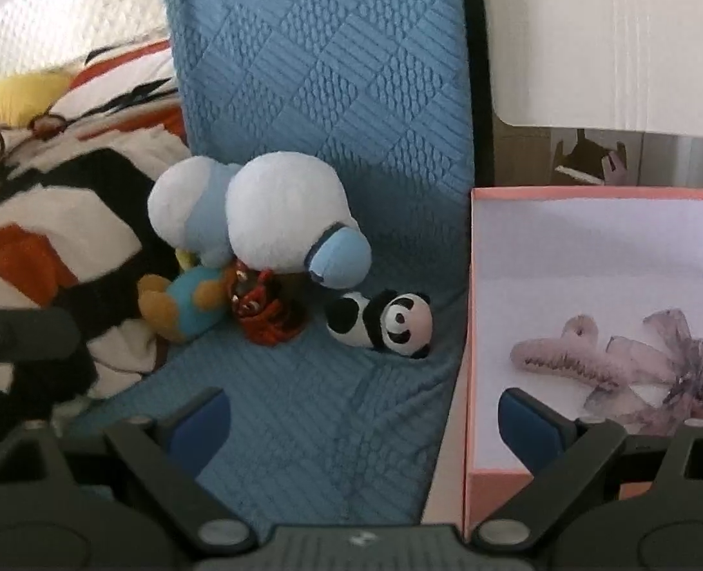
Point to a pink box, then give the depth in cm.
(540,279), 51.2 centimetres

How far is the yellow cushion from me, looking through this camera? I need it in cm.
115.7

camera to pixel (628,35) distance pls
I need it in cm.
35.8

